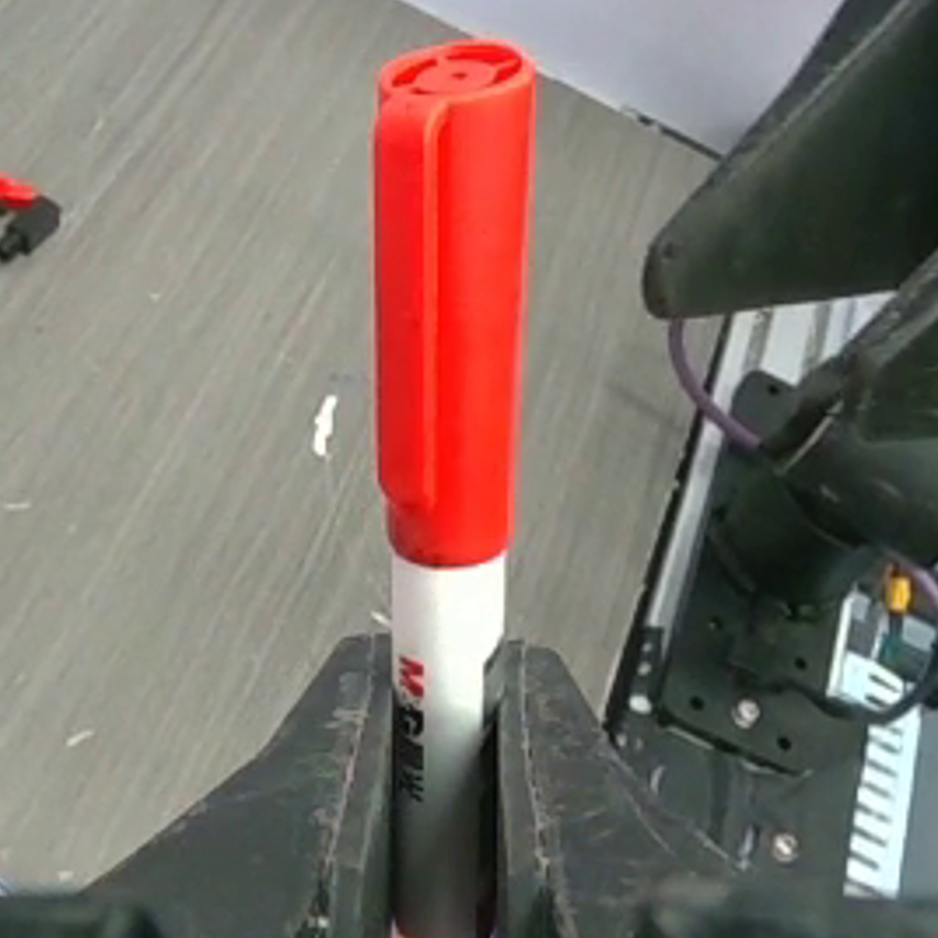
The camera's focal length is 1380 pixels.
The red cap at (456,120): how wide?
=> 1.2 cm
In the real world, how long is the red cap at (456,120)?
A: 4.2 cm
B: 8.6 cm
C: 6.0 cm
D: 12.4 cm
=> A
